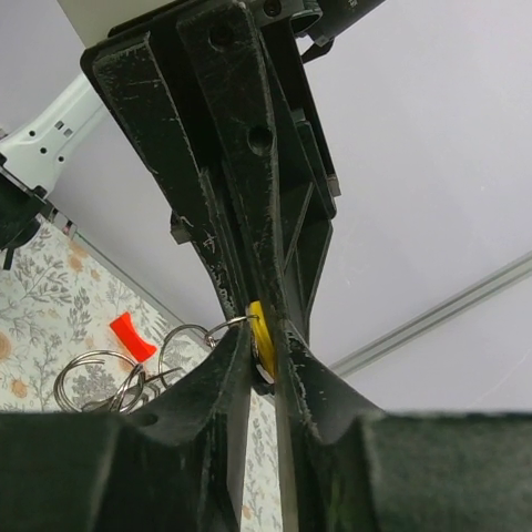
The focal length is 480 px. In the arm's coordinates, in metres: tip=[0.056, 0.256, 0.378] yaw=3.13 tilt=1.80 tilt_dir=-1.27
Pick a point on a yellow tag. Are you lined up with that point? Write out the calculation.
Yellow tag: at (261, 331)
Going straight down, the gripper lands: left of the image
Offset right in the image: about 0.001 m
Offset up in the image: about 0.001 m
Image right, in the arm's axes = (cos(yaw), sin(yaw)) = (cos(3.13), sin(3.13)) = (-1.000, 0.012)
Image up, in the arm's axes = (-sin(yaw), cos(yaw)) = (-0.012, -1.000)
Move = offset right * image right + offset up * image up = 0.001 * (-1.000, 0.012) + 0.001 * (-0.012, -1.000) = (-0.001, -0.001) m
New position = tip + move = (0.056, 0.256) + (-0.001, -0.001) = (0.055, 0.255) m
Distance to move = sqrt((-0.001)^2 + (-0.001)^2) = 0.001 m
Lined up (within 0.02 m)? 0.001 < 0.02, so yes
